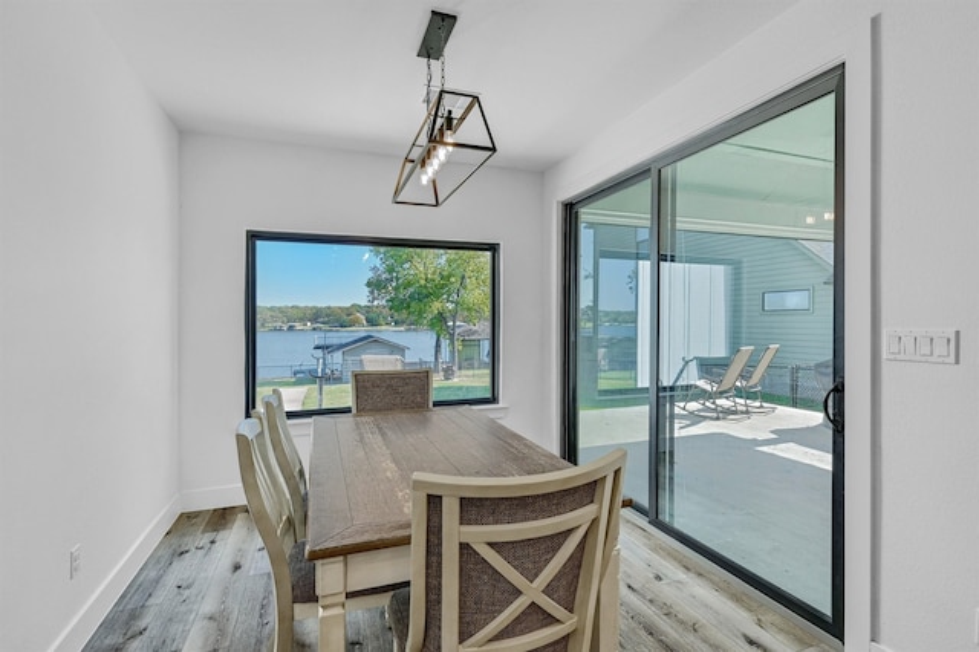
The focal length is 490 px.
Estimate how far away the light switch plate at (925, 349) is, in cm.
165.1
